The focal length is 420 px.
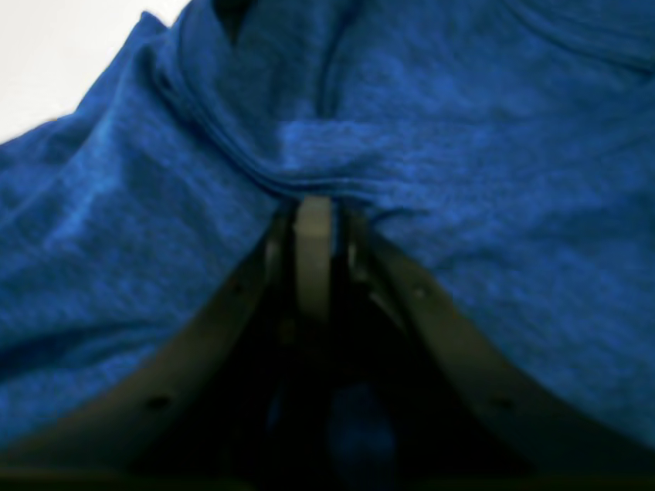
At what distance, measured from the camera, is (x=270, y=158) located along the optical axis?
0.401 ft

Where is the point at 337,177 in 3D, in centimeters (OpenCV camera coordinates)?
(0.3, -1.9, 12.0)

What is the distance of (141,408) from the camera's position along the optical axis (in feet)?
0.184

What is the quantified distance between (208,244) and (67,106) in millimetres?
72

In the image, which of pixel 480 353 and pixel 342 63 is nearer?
pixel 480 353

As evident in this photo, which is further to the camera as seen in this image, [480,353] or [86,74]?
[86,74]

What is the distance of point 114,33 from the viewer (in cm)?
14.3

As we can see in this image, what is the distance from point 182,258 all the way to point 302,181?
40mm

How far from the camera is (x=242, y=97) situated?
0.412 ft

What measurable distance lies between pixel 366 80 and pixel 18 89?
0.116 meters

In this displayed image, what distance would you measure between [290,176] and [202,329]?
0.195ft

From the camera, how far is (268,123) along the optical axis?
4.94 inches

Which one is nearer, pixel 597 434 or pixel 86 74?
pixel 597 434

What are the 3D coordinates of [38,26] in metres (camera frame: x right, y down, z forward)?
(-0.096, -0.073, 0.147)

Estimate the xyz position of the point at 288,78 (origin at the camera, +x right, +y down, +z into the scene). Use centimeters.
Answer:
(-1.1, -4.9, 12.6)

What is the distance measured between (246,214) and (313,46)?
0.053 metres

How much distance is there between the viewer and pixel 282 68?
0.415 feet

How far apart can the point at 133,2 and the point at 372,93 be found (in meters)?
0.085

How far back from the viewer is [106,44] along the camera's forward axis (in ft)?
0.470

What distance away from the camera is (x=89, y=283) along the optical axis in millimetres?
123

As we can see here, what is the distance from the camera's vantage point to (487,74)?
0.125 m
